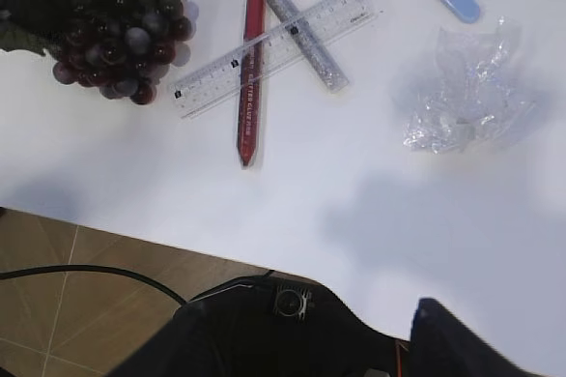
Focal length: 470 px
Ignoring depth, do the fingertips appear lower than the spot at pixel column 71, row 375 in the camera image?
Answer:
No.
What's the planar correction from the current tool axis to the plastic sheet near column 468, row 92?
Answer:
0.102 meters right, then 0.021 meters up.
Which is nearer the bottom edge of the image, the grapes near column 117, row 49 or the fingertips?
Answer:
The fingertips.
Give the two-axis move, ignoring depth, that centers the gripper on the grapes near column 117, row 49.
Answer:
0.129 meters left, then 0.039 meters up.
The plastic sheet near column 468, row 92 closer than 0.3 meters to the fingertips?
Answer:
Yes.
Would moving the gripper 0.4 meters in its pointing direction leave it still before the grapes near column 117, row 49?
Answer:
No.
